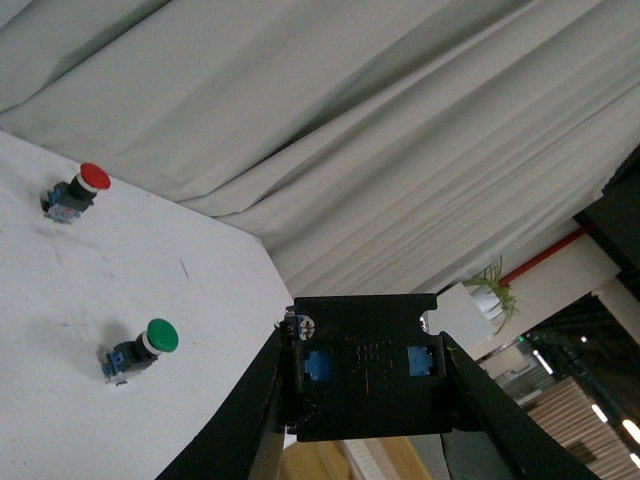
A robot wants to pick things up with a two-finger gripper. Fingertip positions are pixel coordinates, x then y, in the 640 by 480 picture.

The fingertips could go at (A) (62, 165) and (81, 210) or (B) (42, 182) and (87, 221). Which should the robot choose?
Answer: A

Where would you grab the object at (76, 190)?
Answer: [[59, 171], [100, 207]]

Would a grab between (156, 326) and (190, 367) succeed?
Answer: No

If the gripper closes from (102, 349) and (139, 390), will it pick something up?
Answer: No

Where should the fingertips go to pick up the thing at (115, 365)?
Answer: [[126, 325], [161, 371]]

